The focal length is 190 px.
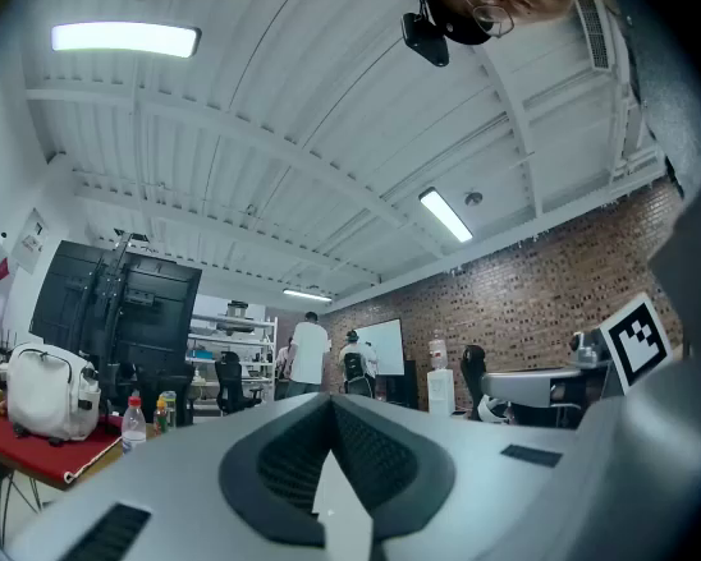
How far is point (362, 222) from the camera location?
9.375 ft

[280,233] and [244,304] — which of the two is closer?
[280,233]

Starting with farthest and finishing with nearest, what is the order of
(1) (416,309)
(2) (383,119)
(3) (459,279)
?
(1) (416,309), (3) (459,279), (2) (383,119)

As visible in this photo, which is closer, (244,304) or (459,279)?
(459,279)

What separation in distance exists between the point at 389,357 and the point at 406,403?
32.94 inches

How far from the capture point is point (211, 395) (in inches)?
112.02

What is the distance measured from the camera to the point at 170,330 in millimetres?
913

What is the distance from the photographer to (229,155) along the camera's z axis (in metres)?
1.607

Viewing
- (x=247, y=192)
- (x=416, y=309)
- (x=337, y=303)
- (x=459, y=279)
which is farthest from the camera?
(x=337, y=303)

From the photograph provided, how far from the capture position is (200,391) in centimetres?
239.9

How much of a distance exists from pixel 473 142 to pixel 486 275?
2082mm

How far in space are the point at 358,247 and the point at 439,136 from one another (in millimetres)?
2172

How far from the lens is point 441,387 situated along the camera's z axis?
101.65 inches

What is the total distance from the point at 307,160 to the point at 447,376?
337.1 cm

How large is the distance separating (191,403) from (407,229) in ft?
11.567

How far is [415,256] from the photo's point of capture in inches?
153.08

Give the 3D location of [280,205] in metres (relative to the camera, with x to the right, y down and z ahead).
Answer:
(-0.905, -1.017, 2.389)

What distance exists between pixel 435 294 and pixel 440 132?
2636 millimetres

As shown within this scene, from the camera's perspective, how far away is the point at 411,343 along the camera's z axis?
11.696 ft

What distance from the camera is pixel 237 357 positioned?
234.5 cm

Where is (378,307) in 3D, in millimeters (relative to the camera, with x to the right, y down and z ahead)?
(635, 611, 4400)

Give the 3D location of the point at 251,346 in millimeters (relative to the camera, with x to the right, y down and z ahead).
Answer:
(-2233, 1502, 3869)

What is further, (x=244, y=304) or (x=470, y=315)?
(x=244, y=304)
